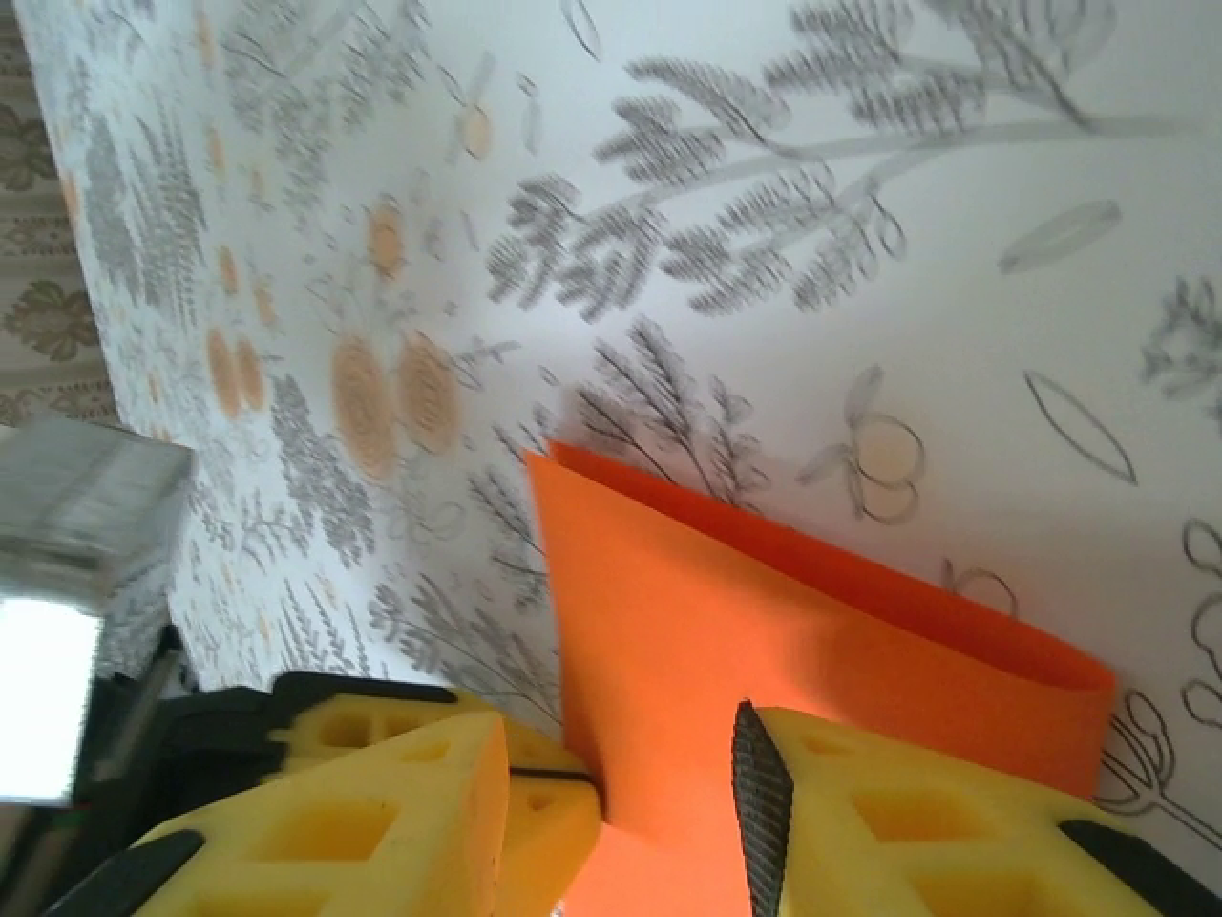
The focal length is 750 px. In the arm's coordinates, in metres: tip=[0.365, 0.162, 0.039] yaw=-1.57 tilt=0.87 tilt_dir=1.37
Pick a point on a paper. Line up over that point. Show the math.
Paper: at (764, 612)
Spot straight below the gripper: (767, 660)
Error right in the image ≈ -0.001 m
Error up in the image ≈ 0.008 m
Image right, in the arm's axes = (cos(yaw), sin(yaw)) = (cos(-1.57), sin(-1.57)) = (0.001, -1.000)
Image up, in the arm's axes = (-sin(yaw), cos(yaw)) = (1.000, 0.001)
Move = error right × image right + error up × image up = -0.001 × (0.001, -1.000) + 0.008 × (1.000, 0.001) = (0.008, 0.001) m
Target = tip + move = (0.365, 0.162) + (0.008, 0.001) = (0.373, 0.163) m
Length of the move = √(0.008² + 0.001²) = 0.008 m
Lined up before moving (within 0.02 m)? 0.008 < 0.02, so yes
